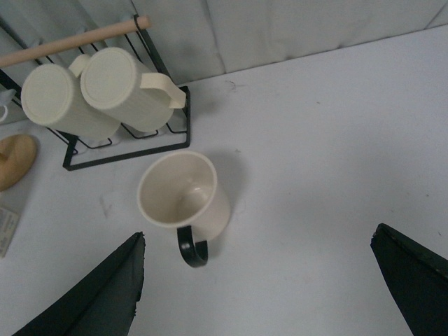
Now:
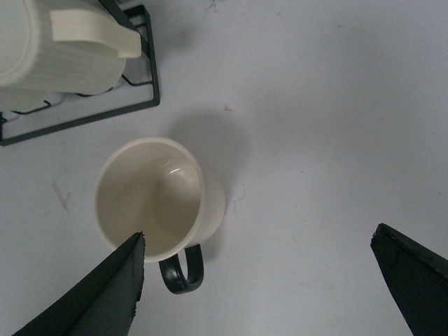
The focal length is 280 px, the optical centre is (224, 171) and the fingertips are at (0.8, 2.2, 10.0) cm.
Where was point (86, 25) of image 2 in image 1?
[159, 80]
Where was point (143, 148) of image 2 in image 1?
[178, 159]
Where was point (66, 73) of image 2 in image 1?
[139, 109]
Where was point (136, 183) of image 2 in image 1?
[167, 190]
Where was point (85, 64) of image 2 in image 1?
[150, 105]
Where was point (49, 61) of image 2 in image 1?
[134, 99]
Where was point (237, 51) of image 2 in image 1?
[248, 116]
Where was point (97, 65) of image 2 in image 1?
[156, 109]
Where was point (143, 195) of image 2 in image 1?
[169, 203]
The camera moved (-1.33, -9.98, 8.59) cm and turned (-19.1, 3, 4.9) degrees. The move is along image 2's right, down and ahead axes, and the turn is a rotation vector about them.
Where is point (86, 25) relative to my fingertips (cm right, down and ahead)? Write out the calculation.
Same point in image 1: (159, 80)
Lens distortion: small
With the camera's turn undone = (159, 80) rotated by (19.1, -3, -4.9) degrees = (116, -35)
Parallax in y = -35 - 25 = -60 px
Pixels from centre = -35 - 171 = -206 px
Depth = (focal length * move down - pixels from centre * move ahead) / parallax = (280 * (-9.98) - (-206) * 8.59) / (-60) = (-2794.4 - (-1769.54)) / (-60) = -1024.86 / (-60) = 17.1 cm
Right of the camera ~ -8.6 cm
Down from the camera ~ -9.1 cm
From the fingertips = (right, down, depth) - fingertips = (-8.6, -9.1, 17.1) - (0.8, 2.2, 10.0) = (-9.4, -11.3, 7.1) cm
Between the fingers? no
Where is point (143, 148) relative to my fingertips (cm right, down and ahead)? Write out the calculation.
Same point in image 1: (178, 159)
Lens distortion: small
With the camera's turn undone = (178, 159) rotated by (19.1, -3, -4.9) degrees = (154, 65)
Parallax in y = 65 - 148 = -83 px
Pixels from centre = 65 - 171 = -106 px
Depth = (focal length * move down - pixels from centre * move ahead) / parallax = (280 * (-9.98) - (-106) * 8.59) / (-83) = (-2794.4 - (-910.54)) / (-83) = -1883.86 / (-83) = 22.7 cm
Right of the camera = (x - centre x) * depth / focal length = (143 - 224) * 22.7 / 280 = -6.6 cm
Down from the camera = (y - centre y) * depth / focal length = (148 - 171) * 22.7 / 280 = -1.9 cm
From the fingertips = (right, down, depth) - fingertips = (-6.6, -1.9, 22.7) - (0.8, 2.2, 10.0) = (-7.4, -4.1, 12.7) cm
Between the fingers? no
